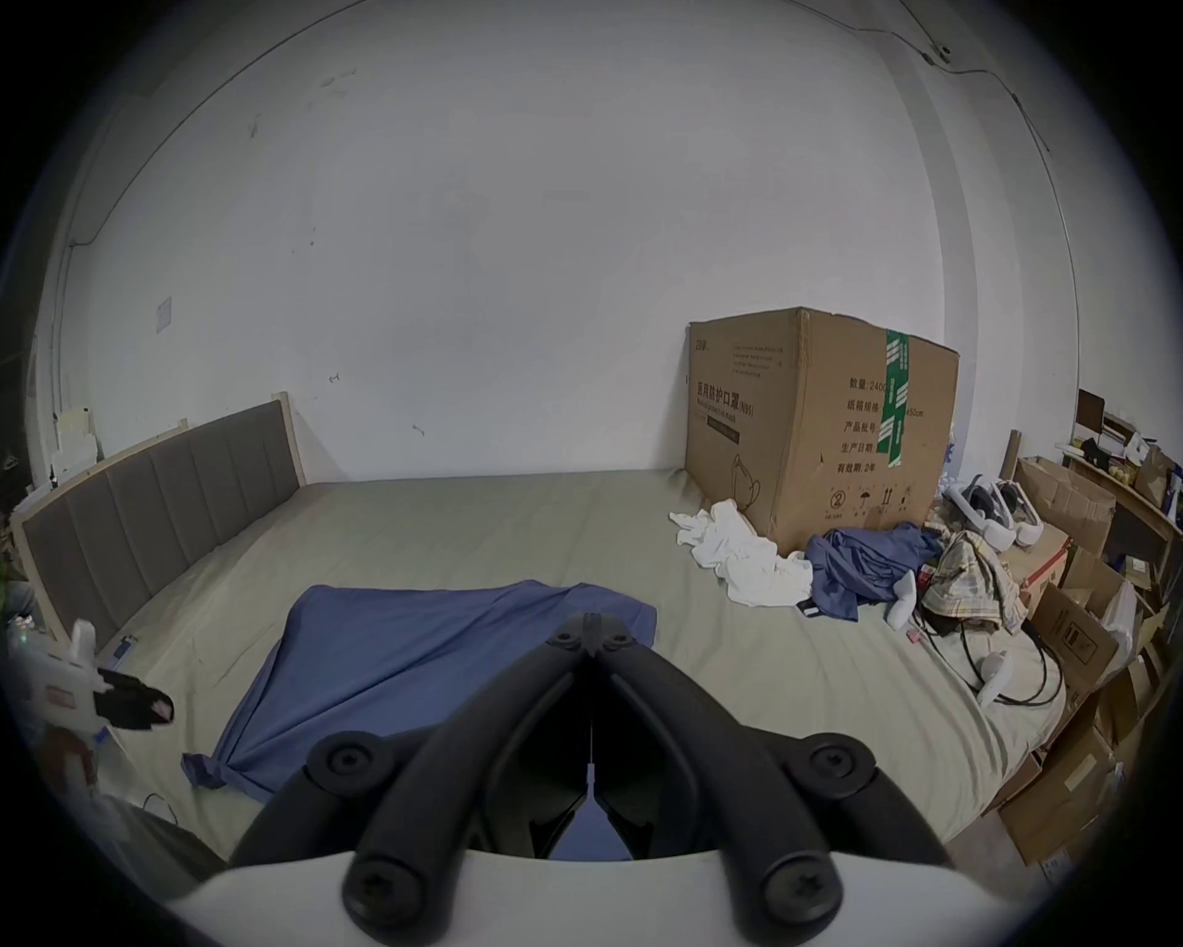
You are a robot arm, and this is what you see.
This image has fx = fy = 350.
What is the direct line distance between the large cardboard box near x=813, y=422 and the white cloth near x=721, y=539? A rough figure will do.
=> That's roughly 0.29 m.
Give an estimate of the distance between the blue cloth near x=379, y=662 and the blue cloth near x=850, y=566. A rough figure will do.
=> My estimate is 0.79 m.
